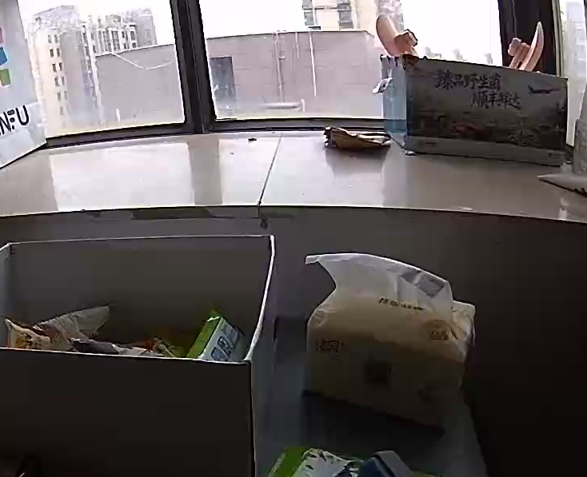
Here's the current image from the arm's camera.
Work out how far the spot at pixel (405,246) is from the camera's viewpoint. Measure in centimetres. A rough figure will do. Answer in a sentence. From the lens, the spot at pixel (405,246) is about 52 centimetres away.
Distance from the spot at pixel (318,429) to the spot at pixel (405,246) (centimetres)? A rough figure will do. Answer in a sentence. The spot at pixel (405,246) and the spot at pixel (318,429) sit about 22 centimetres from each other.
When you look at this photo, can you tell me which of the two, the spot at pixel (318,429) or the spot at pixel (69,90), is positioned farther away from the camera that took it? Answer in a sentence. Comparing the spot at pixel (69,90) and the spot at pixel (318,429), the more distant object is the spot at pixel (69,90).
Camera-to-spot at pixel (517,300) range (centimetres)? A rough figure will do. Answer in a sentence. The distance from the camera to the spot at pixel (517,300) is 53 centimetres.
Please report the distance between the lens and the spot at pixel (374,204). Measure in centimetres. A rough figure will do. Answer in a sentence. In this image, the depth of the spot at pixel (374,204) is roughly 52 centimetres.
How far does the spot at pixel (532,54) lie from the point of view of this shot (centimetres)? A rough figure will do. Answer in a sentence. Seen from the camera, the spot at pixel (532,54) lies at a depth of 75 centimetres.
Checking: how far is the spot at pixel (273,144) from my camera right now (centimetres)? A rough figure will do. Answer in a sentence. The spot at pixel (273,144) sits 87 centimetres from the camera.
